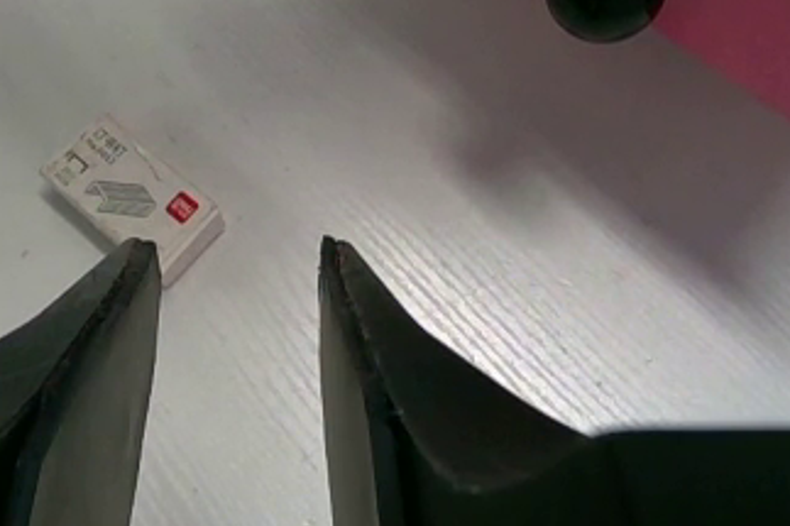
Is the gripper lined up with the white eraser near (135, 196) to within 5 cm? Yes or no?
no
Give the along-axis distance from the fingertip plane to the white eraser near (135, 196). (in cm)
10.2
